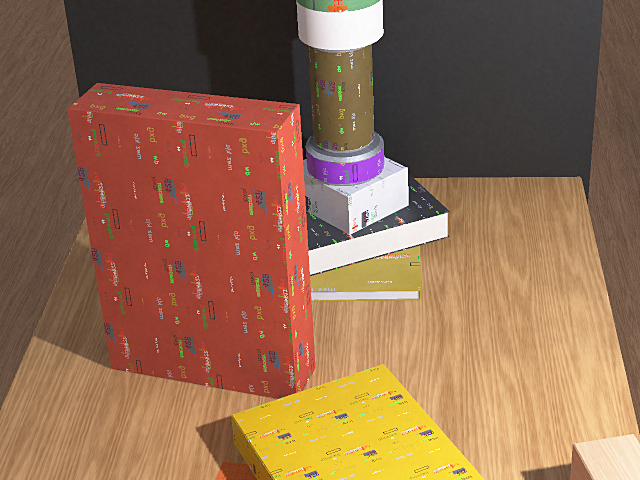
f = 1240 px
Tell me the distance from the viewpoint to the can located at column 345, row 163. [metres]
I'd estimate 1.32 m.

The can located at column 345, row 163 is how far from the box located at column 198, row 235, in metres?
Approximately 0.26 m.

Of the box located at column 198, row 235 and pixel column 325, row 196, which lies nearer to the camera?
The box located at column 198, row 235 is nearer.

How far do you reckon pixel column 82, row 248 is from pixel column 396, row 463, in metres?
roughly 0.54 m

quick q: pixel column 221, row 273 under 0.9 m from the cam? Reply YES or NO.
NO.

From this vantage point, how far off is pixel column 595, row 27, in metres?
I'd estimate 1.42 m.

